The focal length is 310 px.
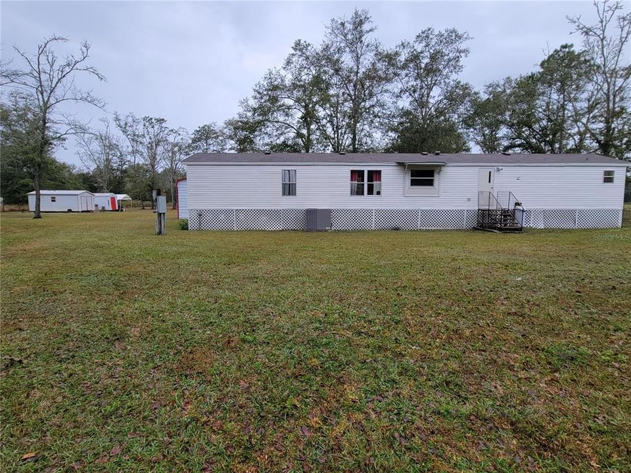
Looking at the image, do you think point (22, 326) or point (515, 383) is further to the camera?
point (22, 326)

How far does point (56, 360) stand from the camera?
2732 millimetres

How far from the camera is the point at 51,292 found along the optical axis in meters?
4.56

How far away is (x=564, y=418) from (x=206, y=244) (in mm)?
8768

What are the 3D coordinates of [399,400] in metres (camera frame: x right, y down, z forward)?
(0.61, 1.19, 2.23)

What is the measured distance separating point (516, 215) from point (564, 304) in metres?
11.2

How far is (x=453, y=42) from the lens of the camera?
24562 mm

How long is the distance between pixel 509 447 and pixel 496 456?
0.13 m

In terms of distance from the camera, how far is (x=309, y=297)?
4.35 metres

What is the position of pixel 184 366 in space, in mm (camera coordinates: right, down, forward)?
(-1126, 1121, 2646)

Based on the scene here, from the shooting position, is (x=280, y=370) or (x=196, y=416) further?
(x=280, y=370)

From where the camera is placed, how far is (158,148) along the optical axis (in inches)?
1594

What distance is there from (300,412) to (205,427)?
620mm

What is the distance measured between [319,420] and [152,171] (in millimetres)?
45014

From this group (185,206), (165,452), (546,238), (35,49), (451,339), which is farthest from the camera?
(35,49)

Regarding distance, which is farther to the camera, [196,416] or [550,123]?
[550,123]

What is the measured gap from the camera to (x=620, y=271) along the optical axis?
5.50 m

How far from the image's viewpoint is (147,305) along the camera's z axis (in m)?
4.02

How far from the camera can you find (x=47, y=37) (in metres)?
20.4

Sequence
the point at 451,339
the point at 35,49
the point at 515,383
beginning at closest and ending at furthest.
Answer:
the point at 515,383
the point at 451,339
the point at 35,49

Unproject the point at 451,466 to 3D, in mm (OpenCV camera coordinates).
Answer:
(741, 1254, 1682)

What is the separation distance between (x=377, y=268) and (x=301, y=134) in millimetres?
23799

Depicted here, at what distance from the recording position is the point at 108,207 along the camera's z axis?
35.3 meters
